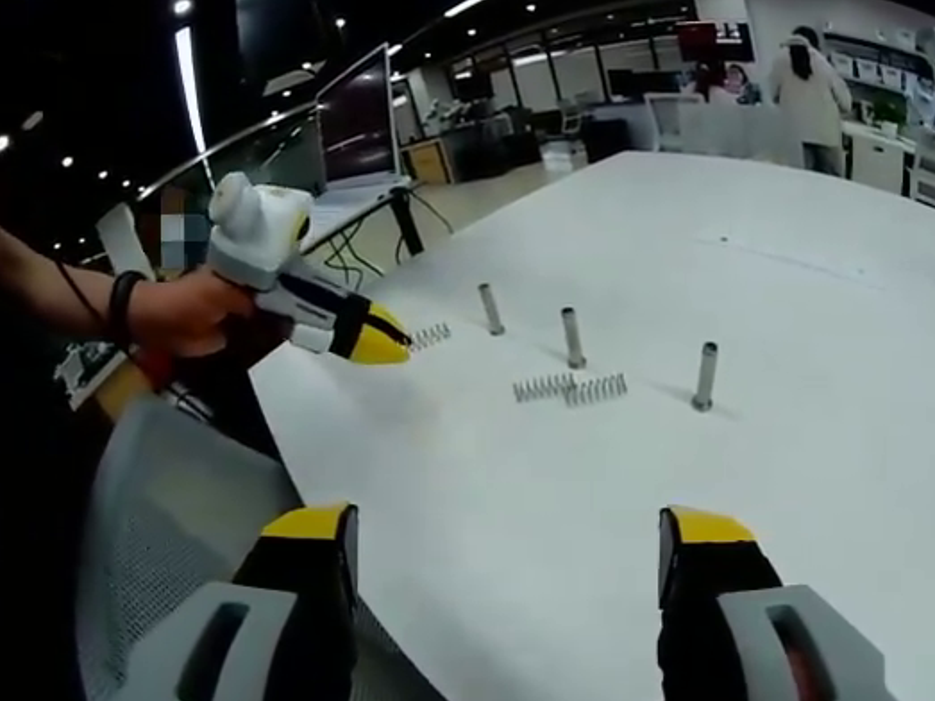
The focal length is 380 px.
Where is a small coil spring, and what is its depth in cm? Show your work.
Location: (603, 388)
Edges: (566, 396), (626, 384)
Apparent size = sqrt((626 - 566)**2 + (396 - 384)**2) = 61 px
Physical size ~ 5.1 cm
Distance from the camera = focal length * physical size / apparent size = 380 * 5.1 / 61 = 31.8 cm
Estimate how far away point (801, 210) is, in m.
0.492
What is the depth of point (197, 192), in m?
4.047
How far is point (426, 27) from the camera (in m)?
4.074
